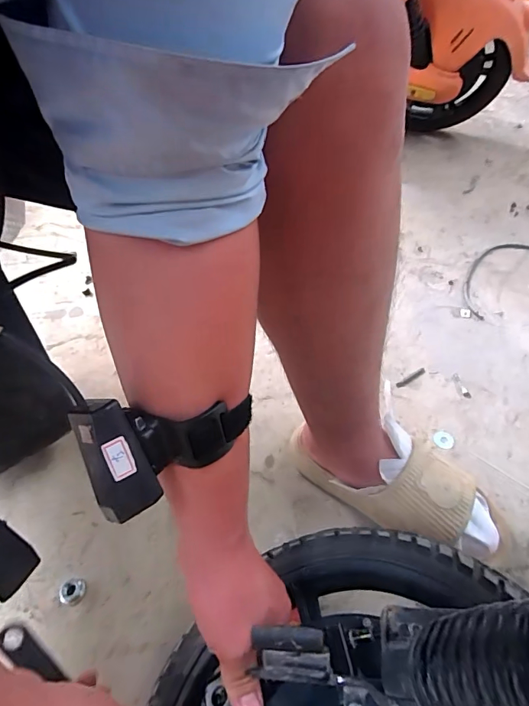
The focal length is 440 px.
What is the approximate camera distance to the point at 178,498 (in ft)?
0.98

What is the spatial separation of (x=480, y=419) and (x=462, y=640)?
551 mm

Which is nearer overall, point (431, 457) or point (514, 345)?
point (431, 457)

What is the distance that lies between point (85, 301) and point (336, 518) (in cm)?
58.4

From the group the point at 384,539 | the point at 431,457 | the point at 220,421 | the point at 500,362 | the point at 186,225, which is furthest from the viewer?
the point at 500,362

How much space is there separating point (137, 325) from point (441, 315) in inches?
27.46

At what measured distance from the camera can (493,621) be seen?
0.17m

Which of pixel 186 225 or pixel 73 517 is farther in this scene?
pixel 73 517

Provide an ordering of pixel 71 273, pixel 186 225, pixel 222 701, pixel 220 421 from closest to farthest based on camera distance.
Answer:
pixel 186 225, pixel 220 421, pixel 222 701, pixel 71 273

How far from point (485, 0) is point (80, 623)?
1.44 metres

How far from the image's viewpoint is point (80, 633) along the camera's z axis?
470 millimetres

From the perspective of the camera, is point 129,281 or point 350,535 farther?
point 350,535

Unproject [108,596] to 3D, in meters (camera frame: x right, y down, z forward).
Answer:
(-0.175, 0.271, 0.496)

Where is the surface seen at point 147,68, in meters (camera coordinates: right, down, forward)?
(-0.045, -0.109, 0.166)

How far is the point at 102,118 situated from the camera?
185 mm

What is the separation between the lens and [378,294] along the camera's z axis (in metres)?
0.36

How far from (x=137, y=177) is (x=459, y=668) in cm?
24.8

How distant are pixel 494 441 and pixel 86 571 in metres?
0.57

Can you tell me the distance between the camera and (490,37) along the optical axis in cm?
105.5

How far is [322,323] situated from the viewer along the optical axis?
1.185 feet

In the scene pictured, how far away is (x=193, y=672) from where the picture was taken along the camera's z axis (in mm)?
401

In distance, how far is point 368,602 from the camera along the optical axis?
488 mm

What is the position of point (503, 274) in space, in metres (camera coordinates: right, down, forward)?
(0.475, -0.158, 0.871)
